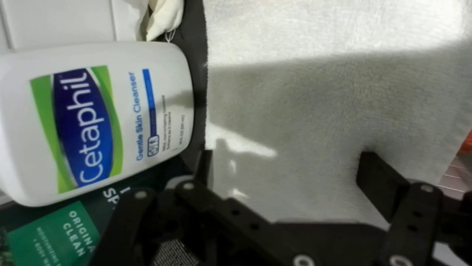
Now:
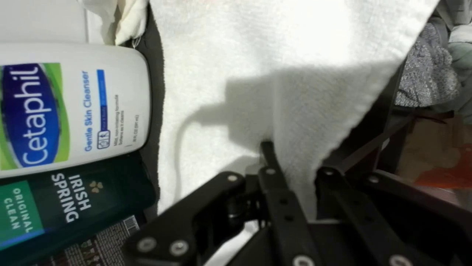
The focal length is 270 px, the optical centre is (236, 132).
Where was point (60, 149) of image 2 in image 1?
[114, 162]
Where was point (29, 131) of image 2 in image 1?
[85, 146]
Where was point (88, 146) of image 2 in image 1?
[140, 155]
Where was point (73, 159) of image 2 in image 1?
[126, 171]
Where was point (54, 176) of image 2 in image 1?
[105, 192]
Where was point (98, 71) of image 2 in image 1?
[143, 70]
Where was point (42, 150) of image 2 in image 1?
[97, 166]
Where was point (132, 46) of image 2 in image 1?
[167, 41]
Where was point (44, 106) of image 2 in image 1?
[97, 116]
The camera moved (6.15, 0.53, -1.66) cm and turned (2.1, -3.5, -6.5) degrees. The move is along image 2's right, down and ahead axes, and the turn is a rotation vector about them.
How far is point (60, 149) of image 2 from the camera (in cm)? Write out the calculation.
In image 1: (114, 162)
Lens distortion: small
Corrected for the turn = (114, 162) rotated by (-2.1, 3.5, 6.5) degrees = (130, 158)
Parallax in x = 130 − 60 = 70 px
Pixels from centre = 130 − 236 = -106 px
Depth = (focal length × move right − pixels from centre × move ahead) / parallax = (270 × 6.15 − (-106) × (-1.66)) / 70 = (1660.5 − 175.96) / 70 = 1484.54 / 70 = 21.2 cm
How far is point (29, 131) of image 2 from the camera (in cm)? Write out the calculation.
In image 1: (85, 146)
Lens distortion: small
Corrected for the turn = (85, 146) rotated by (-2.1, 3.5, 6.5) degrees = (105, 140)
Parallax in x = 105 − 29 = 76 px
Pixels from centre = 105 − 236 = -131 px
Depth = (focal length × move right − pixels from centre × move ahead) / parallax = (270 × 6.15 − (-131) × (-1.66)) / 76 = (1660.5 − 217.46) / 76 = 1443.04 / 76 = 19.0 cm
